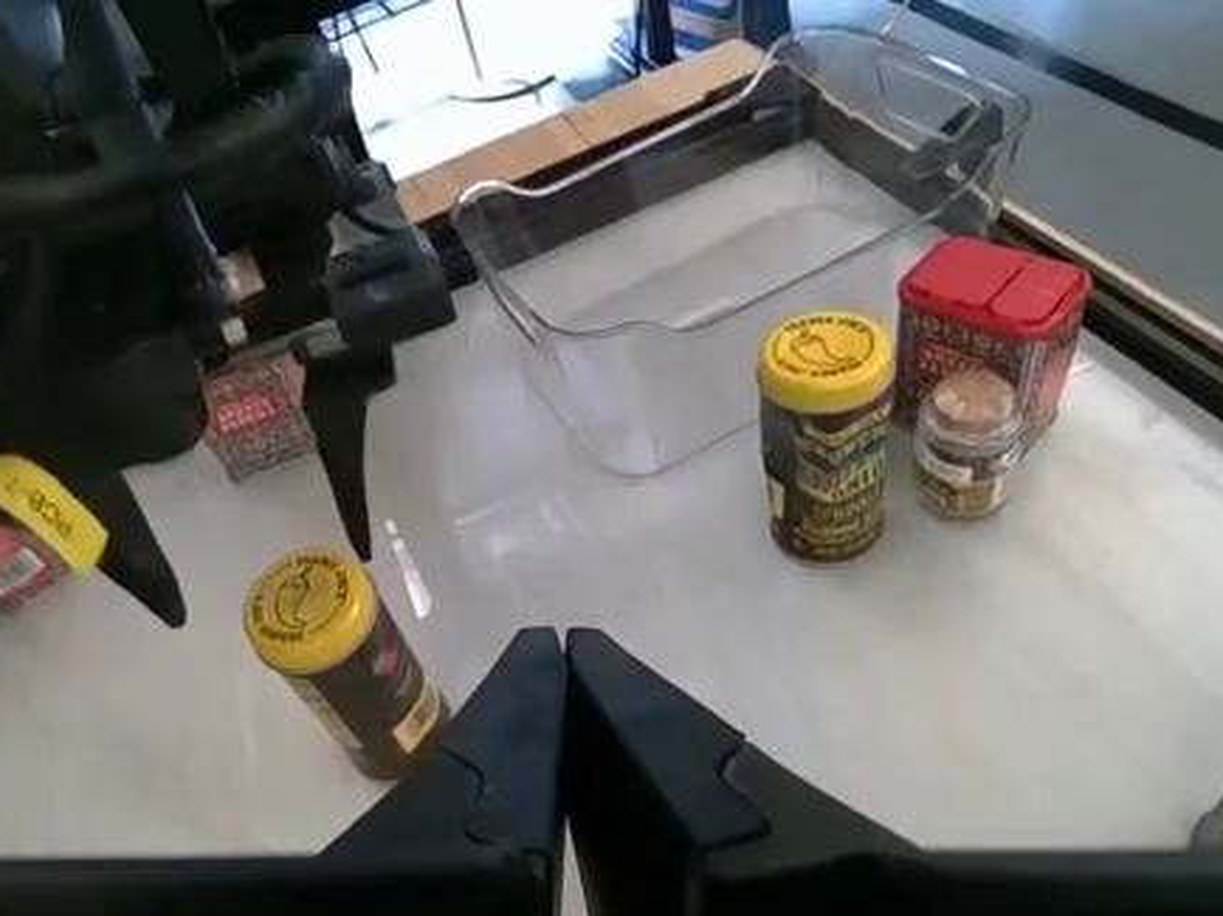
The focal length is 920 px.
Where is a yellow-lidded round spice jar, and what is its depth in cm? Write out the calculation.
Pixel: (325, 635)
Edges: (304, 699), (392, 620)
Apparent size = √((392 - 304)² + (699 - 620)²) = 118 px
Actual size ≈ 4.4 cm
Depth = focal length · actual size / apparent size = 920 · 4.4 / 118 = 34.3 cm
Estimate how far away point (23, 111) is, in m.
0.175
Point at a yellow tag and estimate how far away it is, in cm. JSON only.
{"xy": [4, 480], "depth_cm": 25.7}
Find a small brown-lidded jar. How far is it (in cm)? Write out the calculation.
Pixel: (967, 426)
Edges: (970, 370), (970, 517)
Apparent size = 517 - 370 = 147 px
Actual size ≈ 6.4 cm
Depth = focal length · actual size / apparent size = 920 · 6.4 / 147 = 40.1 cm
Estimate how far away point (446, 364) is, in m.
0.586
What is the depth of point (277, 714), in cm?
44.2
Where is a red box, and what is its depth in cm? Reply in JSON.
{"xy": [993, 297], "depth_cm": 37.9}
